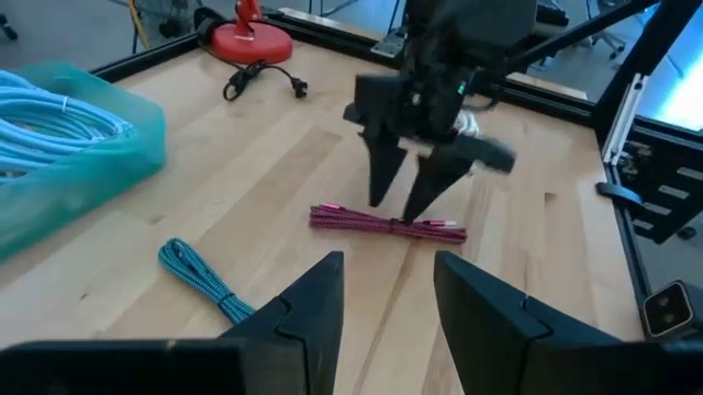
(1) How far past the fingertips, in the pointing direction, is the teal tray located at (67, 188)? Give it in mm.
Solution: 204 mm
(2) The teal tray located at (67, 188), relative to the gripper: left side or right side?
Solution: left
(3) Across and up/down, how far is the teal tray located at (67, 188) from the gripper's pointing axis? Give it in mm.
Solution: 269 mm to the left; 42 mm down
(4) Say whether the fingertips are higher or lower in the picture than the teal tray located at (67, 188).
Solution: lower
